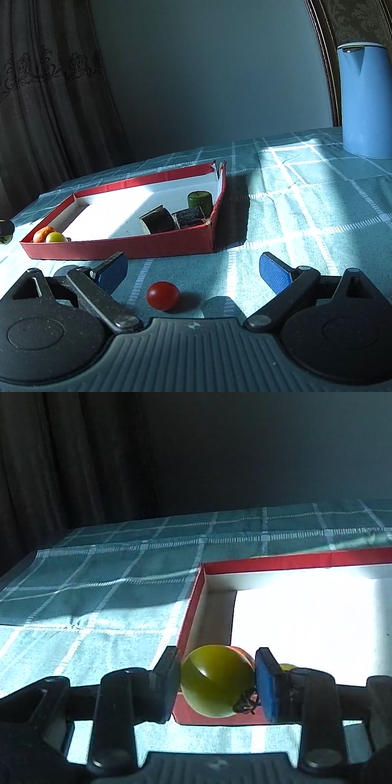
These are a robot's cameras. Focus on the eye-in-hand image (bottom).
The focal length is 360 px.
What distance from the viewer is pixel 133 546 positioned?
545 millimetres

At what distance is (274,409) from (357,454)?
30.6 centimetres

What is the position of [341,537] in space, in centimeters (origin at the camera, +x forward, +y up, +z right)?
(47.0, 6.8, 20.1)

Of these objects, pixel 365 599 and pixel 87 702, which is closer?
pixel 87 702

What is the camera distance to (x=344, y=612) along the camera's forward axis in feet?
1.04

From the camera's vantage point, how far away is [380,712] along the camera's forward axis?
0.07 m

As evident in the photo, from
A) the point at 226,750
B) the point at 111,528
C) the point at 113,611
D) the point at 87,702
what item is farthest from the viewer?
the point at 111,528

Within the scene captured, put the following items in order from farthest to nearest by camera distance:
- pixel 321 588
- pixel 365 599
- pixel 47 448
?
1. pixel 47 448
2. pixel 321 588
3. pixel 365 599

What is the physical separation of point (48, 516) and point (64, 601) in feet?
1.75

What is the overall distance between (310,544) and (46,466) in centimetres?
72.6

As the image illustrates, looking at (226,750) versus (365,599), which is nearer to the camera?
(226,750)

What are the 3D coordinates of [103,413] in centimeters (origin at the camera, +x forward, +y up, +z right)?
(107.4, 56.9, -31.5)

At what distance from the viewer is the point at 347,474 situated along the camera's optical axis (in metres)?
1.06

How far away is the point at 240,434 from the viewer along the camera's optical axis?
114.3 cm

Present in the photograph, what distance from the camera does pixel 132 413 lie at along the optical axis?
120.2cm

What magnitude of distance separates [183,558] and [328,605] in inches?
8.64

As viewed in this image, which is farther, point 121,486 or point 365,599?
point 121,486

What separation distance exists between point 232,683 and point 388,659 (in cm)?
17.9

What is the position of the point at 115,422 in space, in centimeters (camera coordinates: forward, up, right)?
(112.5, 55.8, -28.3)

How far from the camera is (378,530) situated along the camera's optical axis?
0.47 m

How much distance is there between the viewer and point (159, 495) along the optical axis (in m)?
1.37

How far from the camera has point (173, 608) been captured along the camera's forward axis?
37.7cm

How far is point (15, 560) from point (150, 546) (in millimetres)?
504
